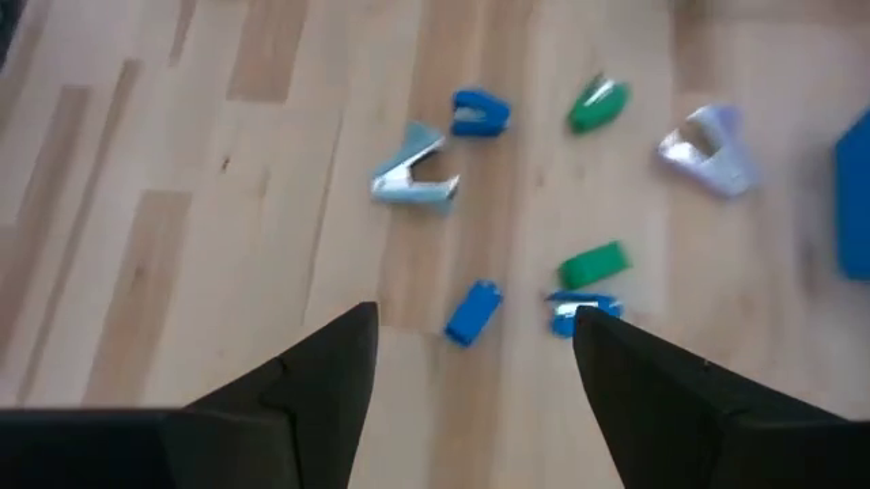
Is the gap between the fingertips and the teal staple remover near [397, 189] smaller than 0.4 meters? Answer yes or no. yes
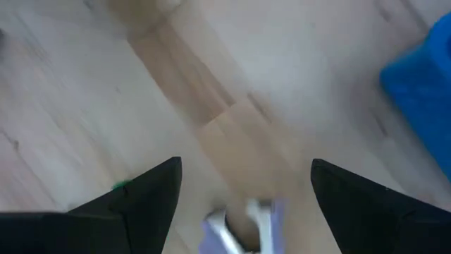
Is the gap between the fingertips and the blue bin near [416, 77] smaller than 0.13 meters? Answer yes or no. yes
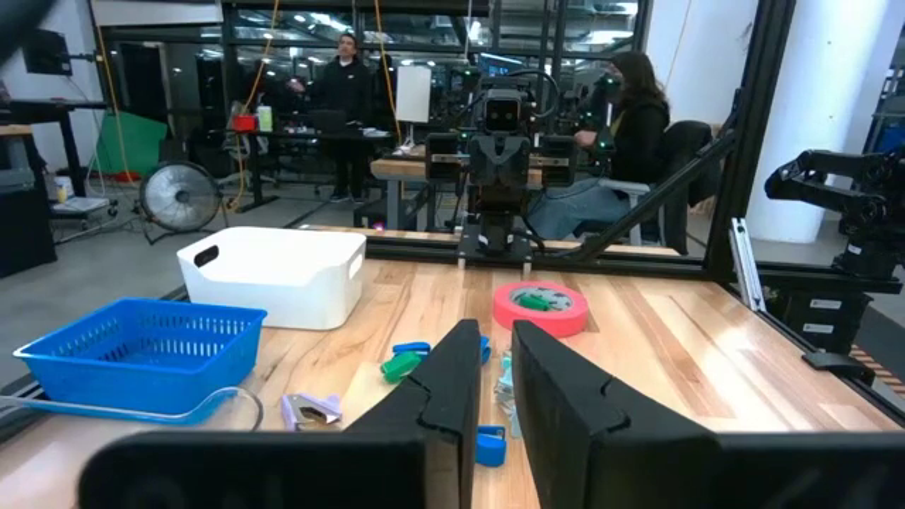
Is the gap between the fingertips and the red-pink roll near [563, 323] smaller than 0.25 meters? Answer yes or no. no
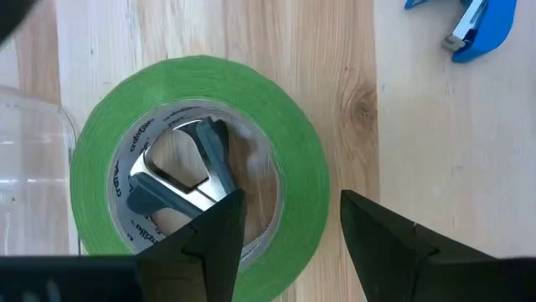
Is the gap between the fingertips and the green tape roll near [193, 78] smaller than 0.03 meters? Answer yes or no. no
